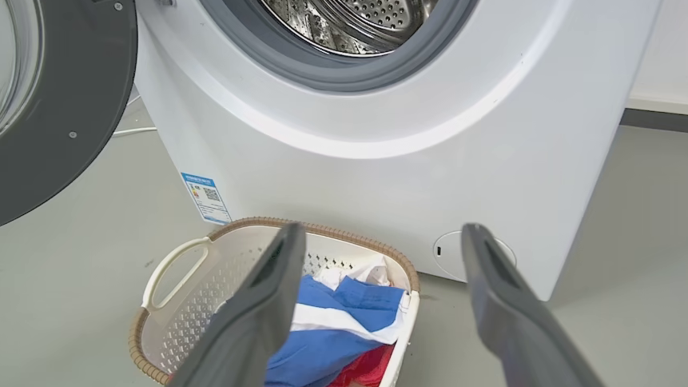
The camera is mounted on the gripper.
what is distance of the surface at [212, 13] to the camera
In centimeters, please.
48.6 centimeters

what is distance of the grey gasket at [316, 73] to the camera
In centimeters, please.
47.6 centimeters

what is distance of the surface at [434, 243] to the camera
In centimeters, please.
54.7 centimeters

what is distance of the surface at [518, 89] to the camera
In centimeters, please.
36.8 centimeters

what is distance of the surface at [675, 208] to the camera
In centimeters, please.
67.7 centimeters

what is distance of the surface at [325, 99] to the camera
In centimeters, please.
49.1 centimeters

